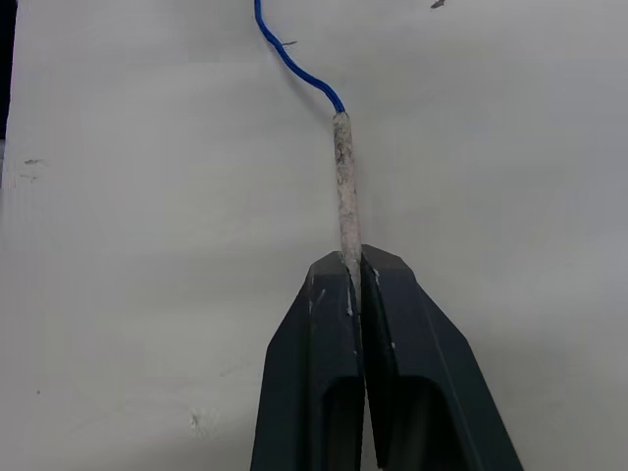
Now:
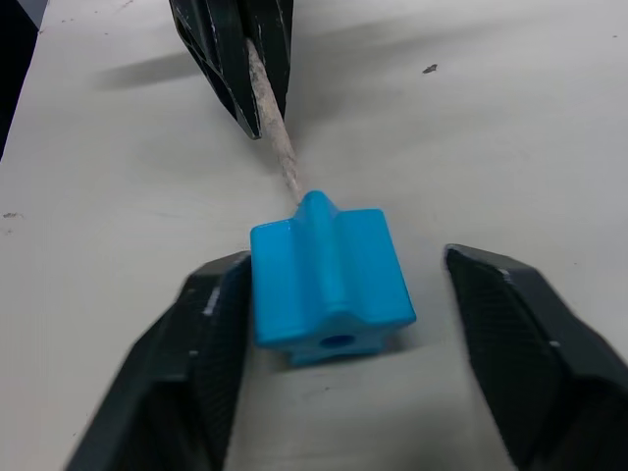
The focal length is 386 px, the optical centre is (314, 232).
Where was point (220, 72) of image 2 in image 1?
moved
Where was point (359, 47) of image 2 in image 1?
out of view
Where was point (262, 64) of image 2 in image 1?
moved
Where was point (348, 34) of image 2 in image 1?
out of view
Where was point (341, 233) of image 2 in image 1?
moved
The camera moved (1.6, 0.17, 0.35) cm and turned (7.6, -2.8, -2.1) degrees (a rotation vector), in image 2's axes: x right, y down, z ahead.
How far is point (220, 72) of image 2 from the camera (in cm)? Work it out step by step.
Same point in image 1: it moved, so can't triangulate
Estimated depth: about 10.3 cm
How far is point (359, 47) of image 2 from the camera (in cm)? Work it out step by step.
Same point in image 1: out of view, so can't triangulate
Estimated depth: about 15.2 cm
